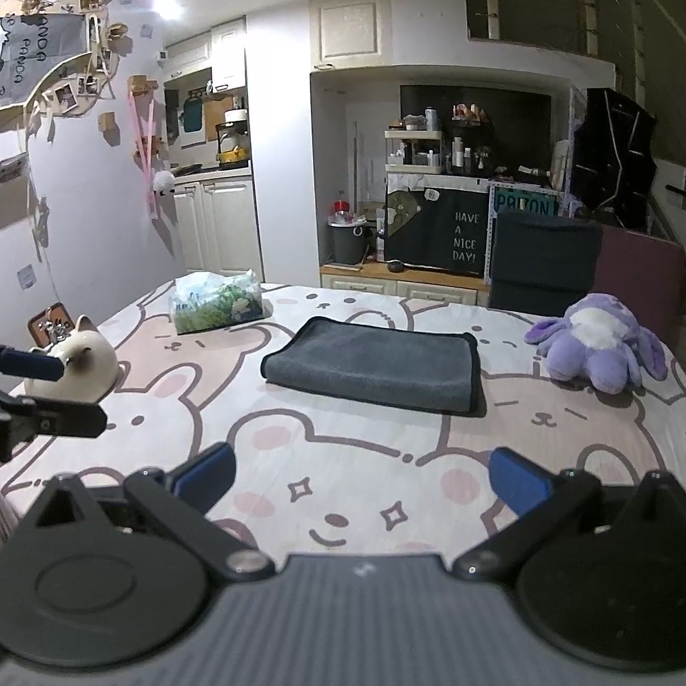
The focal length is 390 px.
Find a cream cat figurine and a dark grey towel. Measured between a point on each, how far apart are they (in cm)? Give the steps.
Cream cat figurine: at (88, 358), depth ≈ 49.7 cm
Dark grey towel: at (431, 372), depth ≈ 55.1 cm
Offset across the image ≈ 52.0 cm
Depth offset = 55.1 − 49.7 = 5.4 cm
Straight-line distance = √(offset across the image² + depth offset²) = √(52.0² + 5.4²) = 52.3 cm
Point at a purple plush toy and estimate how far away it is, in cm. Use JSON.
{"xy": [599, 341], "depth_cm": 51.4}
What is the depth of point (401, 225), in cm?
226.8
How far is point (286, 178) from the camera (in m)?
2.213
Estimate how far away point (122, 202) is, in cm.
103.1
